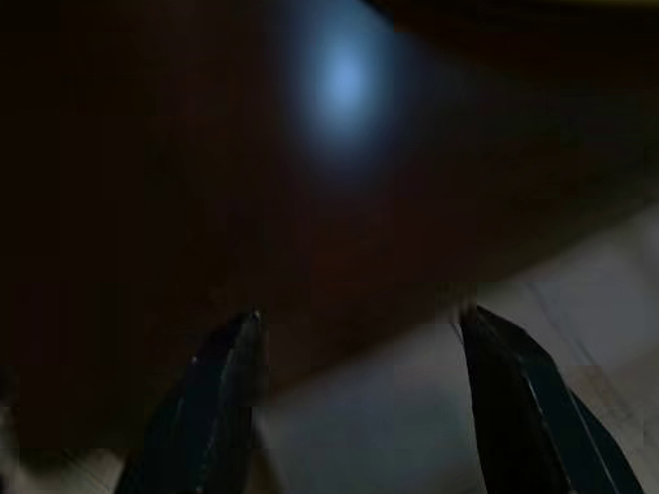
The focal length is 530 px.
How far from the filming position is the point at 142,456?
0.07 meters

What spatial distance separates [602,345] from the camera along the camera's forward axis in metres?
0.83

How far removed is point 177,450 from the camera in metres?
0.07

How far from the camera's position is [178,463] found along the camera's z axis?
68mm

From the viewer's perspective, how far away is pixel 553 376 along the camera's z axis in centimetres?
8.2

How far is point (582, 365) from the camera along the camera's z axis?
2.676ft

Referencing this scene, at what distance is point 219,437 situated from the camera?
7.5cm

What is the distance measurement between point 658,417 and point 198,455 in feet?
2.89

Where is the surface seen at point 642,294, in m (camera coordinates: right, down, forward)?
(0.515, 0.078, 0.884)

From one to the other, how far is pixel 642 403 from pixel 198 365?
870 mm

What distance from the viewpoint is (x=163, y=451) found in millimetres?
70

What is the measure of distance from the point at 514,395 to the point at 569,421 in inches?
0.42

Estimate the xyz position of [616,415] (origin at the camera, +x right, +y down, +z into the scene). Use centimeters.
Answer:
(41.5, 24.4, 77.1)

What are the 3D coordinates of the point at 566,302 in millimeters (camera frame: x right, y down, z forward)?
(386, 91, 875)

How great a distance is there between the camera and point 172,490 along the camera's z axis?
2.57 inches
